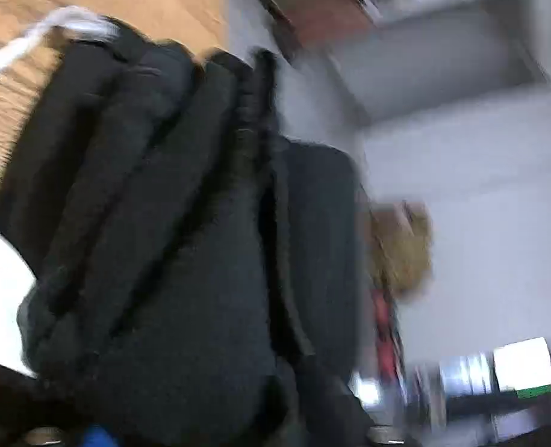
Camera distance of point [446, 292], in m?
2.880 metres
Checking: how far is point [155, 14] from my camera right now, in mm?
273 millimetres
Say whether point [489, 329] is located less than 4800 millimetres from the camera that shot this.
Yes
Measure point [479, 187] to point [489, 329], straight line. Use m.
1.207 metres
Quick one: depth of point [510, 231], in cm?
278.3 centimetres
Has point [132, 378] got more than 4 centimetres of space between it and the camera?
Yes
